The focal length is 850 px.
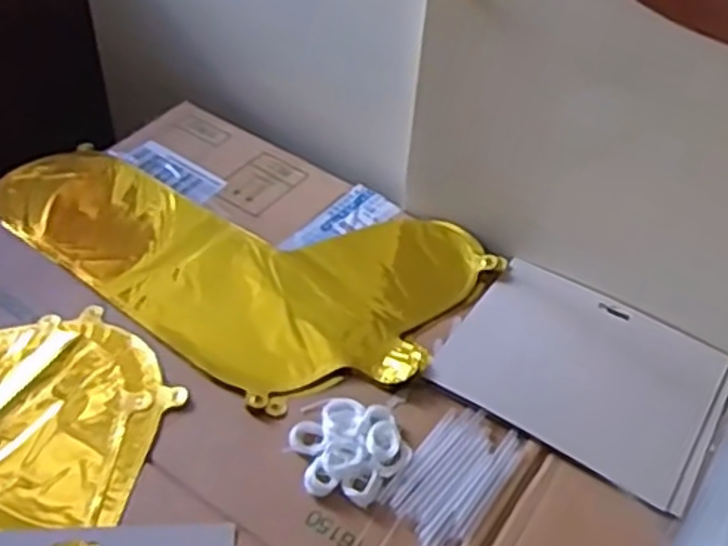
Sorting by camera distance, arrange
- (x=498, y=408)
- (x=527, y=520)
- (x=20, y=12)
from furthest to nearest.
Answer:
(x=20, y=12), (x=498, y=408), (x=527, y=520)

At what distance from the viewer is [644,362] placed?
2.182 ft

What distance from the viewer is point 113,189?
2.527ft

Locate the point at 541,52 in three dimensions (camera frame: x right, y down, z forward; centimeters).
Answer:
(13.9, -17.2, 66.0)

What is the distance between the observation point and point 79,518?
1.797ft

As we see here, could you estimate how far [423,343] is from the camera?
66.2 centimetres

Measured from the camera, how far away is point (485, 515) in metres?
0.565

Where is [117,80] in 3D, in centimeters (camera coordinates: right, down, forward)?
(-30.2, -23.6, 105.0)

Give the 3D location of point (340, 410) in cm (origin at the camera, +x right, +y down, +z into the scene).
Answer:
(-1.7, 9.8, 60.6)

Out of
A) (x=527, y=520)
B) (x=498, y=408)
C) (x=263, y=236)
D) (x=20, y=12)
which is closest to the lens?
(x=527, y=520)

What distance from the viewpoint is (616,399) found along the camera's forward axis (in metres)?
0.640

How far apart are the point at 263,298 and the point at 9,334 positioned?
0.190m

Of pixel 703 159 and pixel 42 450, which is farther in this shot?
pixel 703 159

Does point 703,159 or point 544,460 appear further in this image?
point 703,159

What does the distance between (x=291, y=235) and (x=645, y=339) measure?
12.20 inches

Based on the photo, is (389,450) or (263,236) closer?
(389,450)

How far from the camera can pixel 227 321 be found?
0.664m

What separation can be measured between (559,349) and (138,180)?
0.405 m

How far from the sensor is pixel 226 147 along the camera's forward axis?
0.815 m

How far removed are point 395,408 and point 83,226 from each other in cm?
32.3

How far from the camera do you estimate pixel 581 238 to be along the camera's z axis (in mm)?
718

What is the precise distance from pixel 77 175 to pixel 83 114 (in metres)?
0.413

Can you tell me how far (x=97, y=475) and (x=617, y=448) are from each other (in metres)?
0.364
